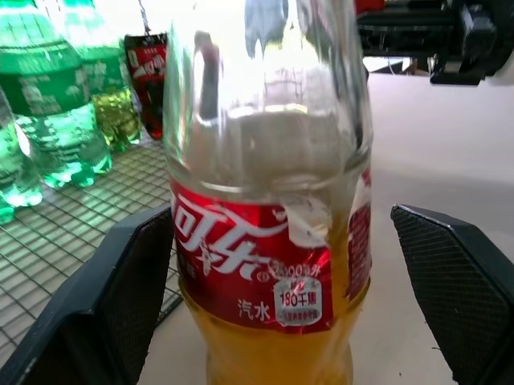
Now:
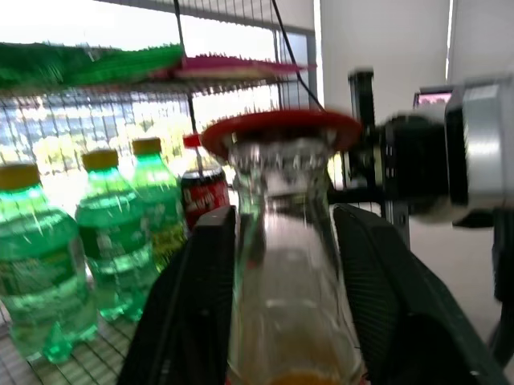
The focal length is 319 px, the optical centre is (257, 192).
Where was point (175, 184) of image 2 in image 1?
[117, 42]
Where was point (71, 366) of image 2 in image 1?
[16, 226]
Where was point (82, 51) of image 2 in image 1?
out of view
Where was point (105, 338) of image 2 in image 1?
[52, 203]
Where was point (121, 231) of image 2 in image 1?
[52, 81]
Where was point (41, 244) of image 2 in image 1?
out of view
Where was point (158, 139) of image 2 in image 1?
out of view
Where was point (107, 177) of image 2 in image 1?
[22, 12]
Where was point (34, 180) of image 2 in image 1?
out of view
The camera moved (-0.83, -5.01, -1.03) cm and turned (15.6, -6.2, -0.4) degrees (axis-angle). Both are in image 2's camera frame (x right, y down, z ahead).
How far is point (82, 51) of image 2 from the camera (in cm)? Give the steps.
In image 1: out of view, so can't triangulate
Depth ~ 17.4 cm
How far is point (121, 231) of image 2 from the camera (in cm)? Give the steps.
In image 1: (52, 81)
Lens distortion: small
Without the rotation = (52, 81) rotated by (-15.6, 6.2, 0.4) degrees = (107, 175)
Shift in y = 175 - 231 = -56 px
Pixels from centre = 175 - 192 = -17 px
Depth = (focal length * move down - pixels from centre * move ahead) / shift = (319 * (-5.01) - (-17) * (-1.03)) / (-56) = (-1598.19 - 17.51) / (-56) = -1615.7 / (-56) = 28.9 cm
